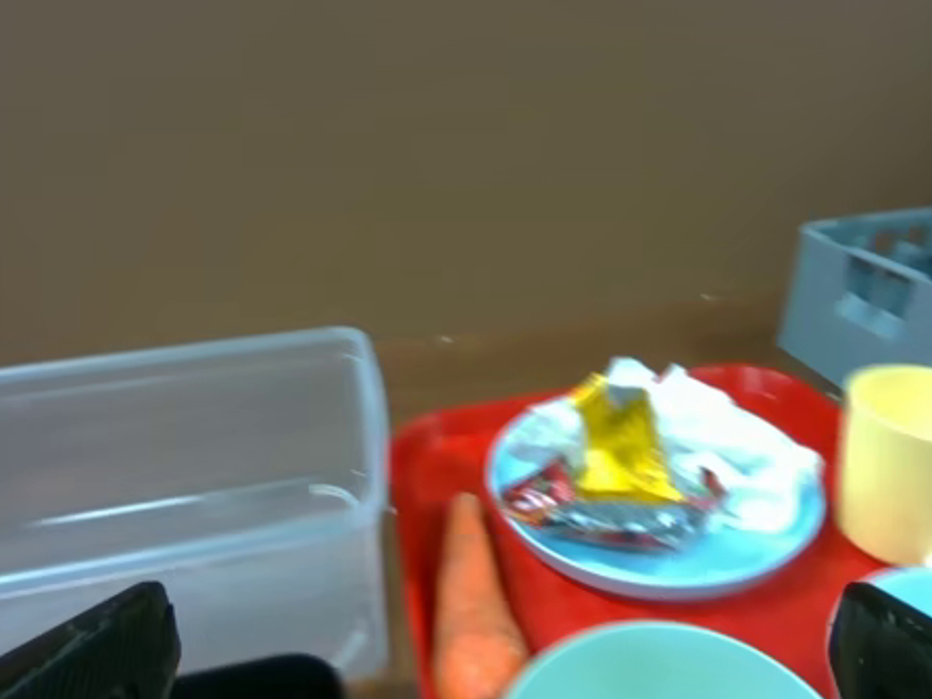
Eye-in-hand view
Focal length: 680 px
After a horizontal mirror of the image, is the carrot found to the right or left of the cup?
right
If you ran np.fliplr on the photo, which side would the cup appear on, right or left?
left
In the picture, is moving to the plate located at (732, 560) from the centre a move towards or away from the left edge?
away from
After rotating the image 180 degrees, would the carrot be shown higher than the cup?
yes
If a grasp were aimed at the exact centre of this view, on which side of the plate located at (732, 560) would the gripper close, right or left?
left
